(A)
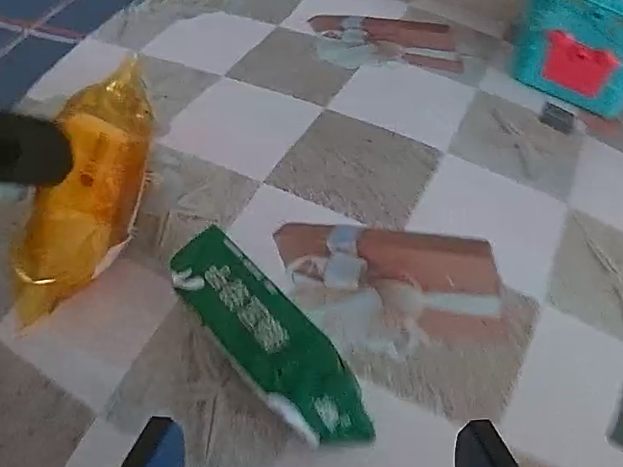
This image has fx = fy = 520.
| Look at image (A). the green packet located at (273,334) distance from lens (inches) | 5.7 |
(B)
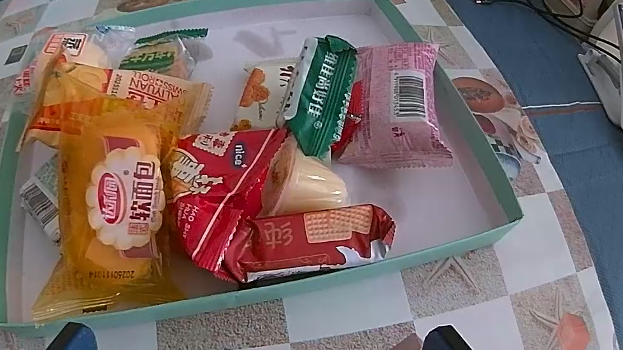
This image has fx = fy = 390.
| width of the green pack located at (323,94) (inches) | 1.0 |
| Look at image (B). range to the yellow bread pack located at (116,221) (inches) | 6.0 |
